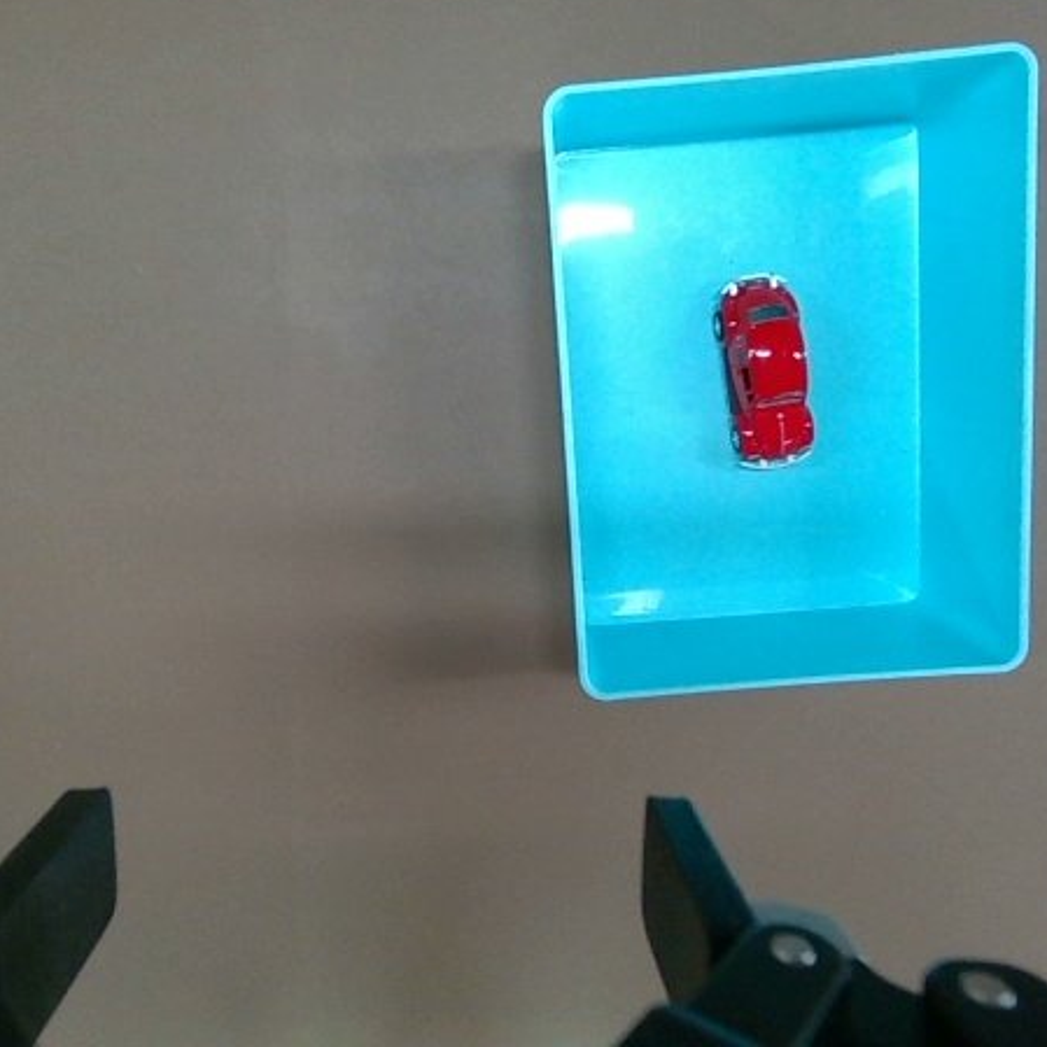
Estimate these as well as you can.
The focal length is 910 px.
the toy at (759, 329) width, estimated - 46mm.
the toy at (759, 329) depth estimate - 518mm.
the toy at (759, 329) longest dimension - 114mm.
